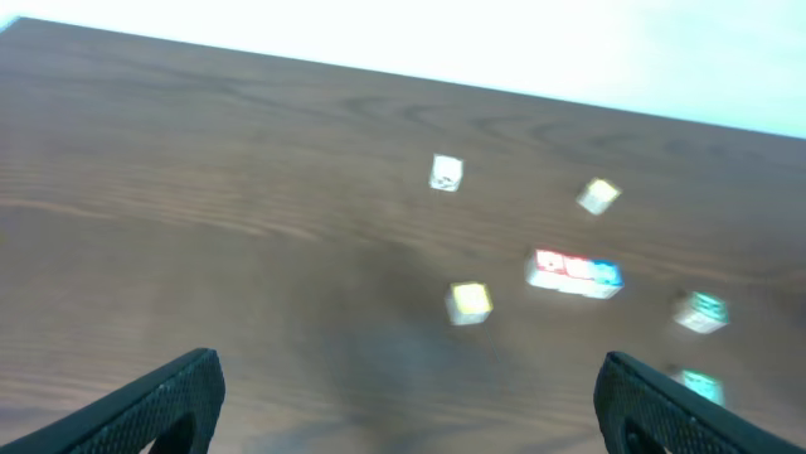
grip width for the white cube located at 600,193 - 4.5 cm
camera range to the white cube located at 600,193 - 53.3 cm
